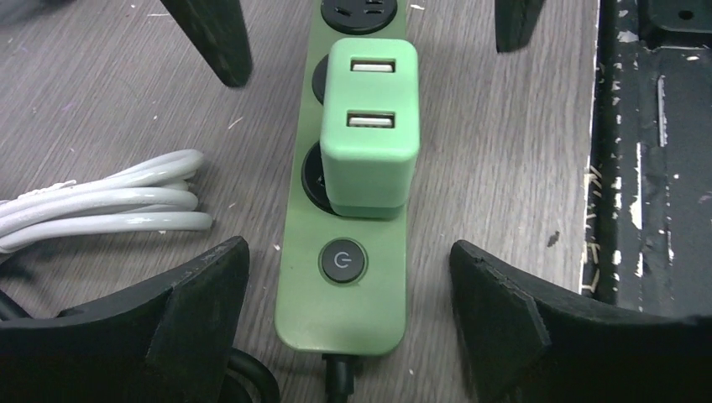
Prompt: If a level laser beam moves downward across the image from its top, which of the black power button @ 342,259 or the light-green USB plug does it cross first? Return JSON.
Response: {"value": "the light-green USB plug"}

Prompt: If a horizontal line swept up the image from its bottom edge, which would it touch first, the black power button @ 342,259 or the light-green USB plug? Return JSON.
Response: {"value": "the black power button"}

